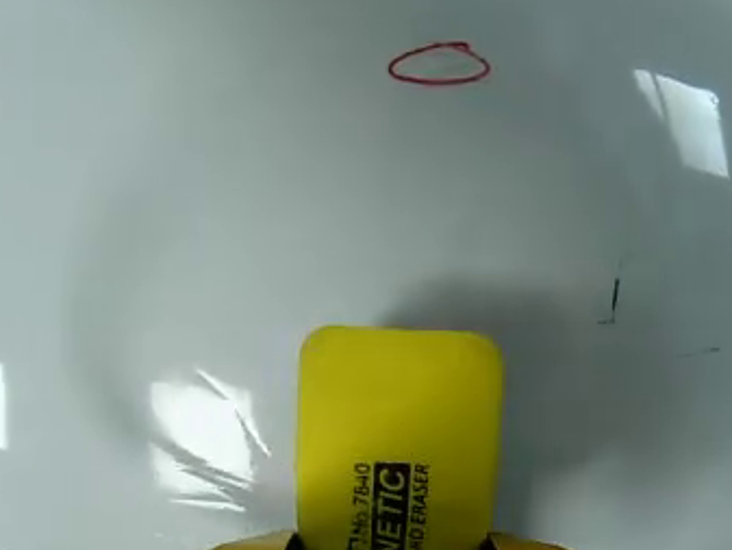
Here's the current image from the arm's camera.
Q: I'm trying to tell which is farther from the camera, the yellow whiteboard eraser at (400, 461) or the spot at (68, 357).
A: That would be the spot at (68, 357).
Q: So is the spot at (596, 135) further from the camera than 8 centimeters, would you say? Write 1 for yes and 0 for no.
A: 1
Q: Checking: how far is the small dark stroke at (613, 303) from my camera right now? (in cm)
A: I'd estimate 15.0 centimeters.
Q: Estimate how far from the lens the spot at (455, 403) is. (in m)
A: It's roughly 0.093 meters from the lens.
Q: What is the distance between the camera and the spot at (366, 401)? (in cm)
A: Depth: 9.5 centimeters.
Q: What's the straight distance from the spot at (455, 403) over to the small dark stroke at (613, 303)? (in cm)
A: Looks like 9.3 centimeters.
